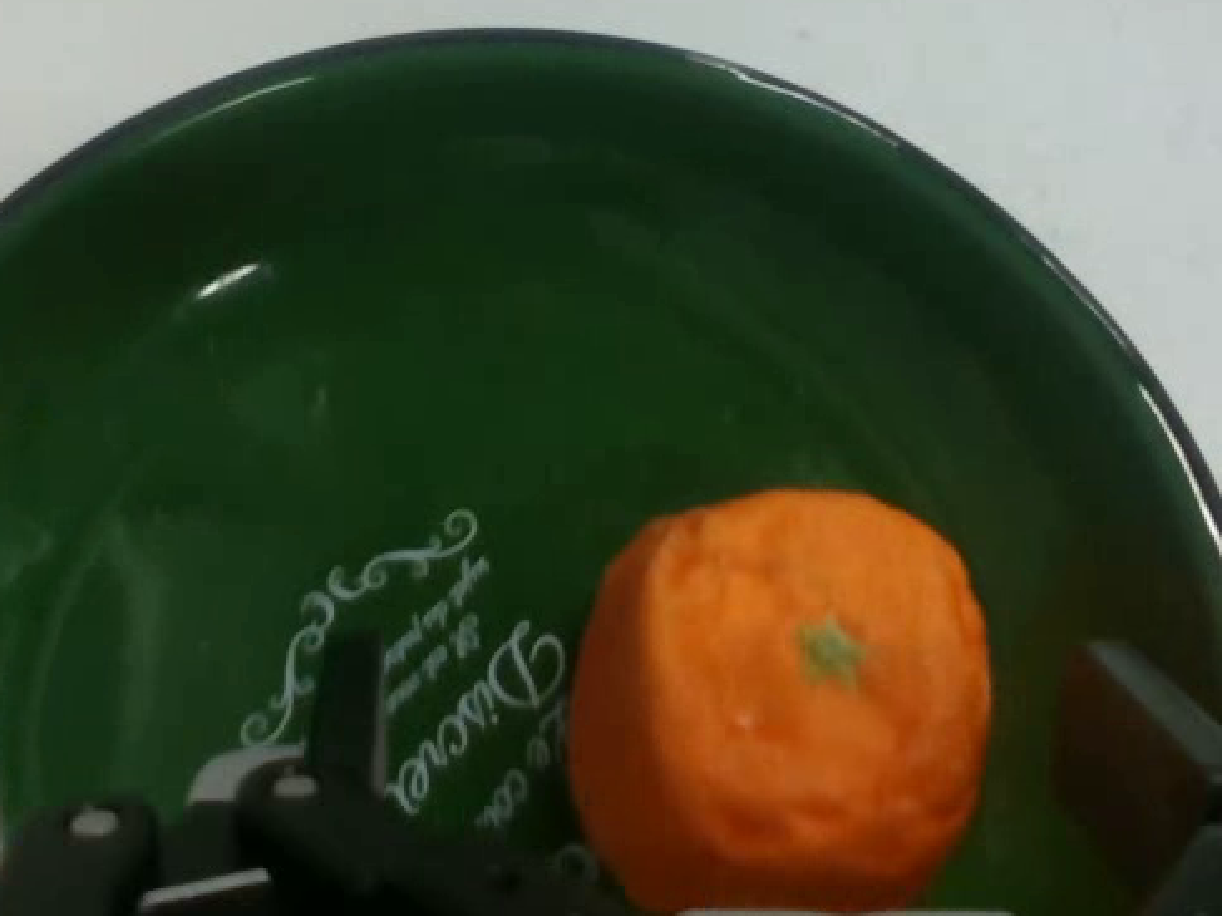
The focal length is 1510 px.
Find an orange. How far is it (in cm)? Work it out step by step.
Location: (781, 696)
Edges: (569, 704), (991, 699)
Span in pixels = √((991 − 569)² + (704 − 699)²) = 422 px
Physical span ≈ 5.8 cm
Depth = focal length × physical span / span in pixels = 1510 × 5.8 / 422 = 20.8 cm
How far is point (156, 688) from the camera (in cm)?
24.7
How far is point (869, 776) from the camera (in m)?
0.191
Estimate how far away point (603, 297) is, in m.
0.269
